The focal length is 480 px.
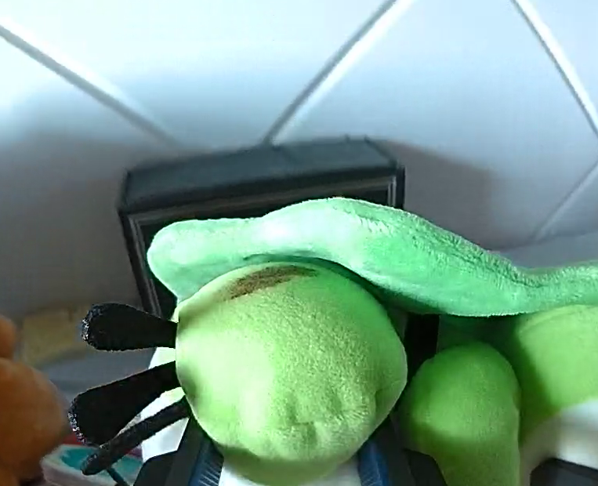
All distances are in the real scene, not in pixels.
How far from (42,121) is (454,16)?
1.602 feet

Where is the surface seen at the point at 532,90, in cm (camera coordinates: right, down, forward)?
(31.7, -21.4, 58.5)

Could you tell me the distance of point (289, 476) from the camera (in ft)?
0.312

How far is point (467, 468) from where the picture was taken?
9.2 centimetres

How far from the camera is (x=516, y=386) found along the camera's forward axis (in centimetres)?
10.7

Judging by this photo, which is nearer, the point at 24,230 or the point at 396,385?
the point at 396,385

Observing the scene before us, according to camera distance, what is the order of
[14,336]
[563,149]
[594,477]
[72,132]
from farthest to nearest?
[563,149]
[72,132]
[14,336]
[594,477]

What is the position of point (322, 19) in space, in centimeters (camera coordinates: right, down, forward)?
(2.6, -24.7, 49.5)

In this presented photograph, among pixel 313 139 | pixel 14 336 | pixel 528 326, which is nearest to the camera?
pixel 528 326

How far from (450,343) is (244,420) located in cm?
5.9

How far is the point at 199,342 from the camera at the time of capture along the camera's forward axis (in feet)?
0.324

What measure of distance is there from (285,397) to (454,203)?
0.600 m

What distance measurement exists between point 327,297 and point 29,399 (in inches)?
13.11

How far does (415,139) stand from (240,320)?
1.749ft

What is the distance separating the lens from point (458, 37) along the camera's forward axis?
0.532 meters

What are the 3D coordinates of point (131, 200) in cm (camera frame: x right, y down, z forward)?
(-15.5, -4.1, 43.0)

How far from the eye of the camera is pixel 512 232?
68.8 centimetres

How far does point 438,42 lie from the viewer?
53.1cm

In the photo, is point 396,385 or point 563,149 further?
point 563,149

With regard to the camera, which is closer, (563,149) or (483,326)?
(483,326)

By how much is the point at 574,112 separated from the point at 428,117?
0.248 meters

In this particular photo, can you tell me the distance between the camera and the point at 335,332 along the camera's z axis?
0.095m

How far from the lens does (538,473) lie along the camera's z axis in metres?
0.105
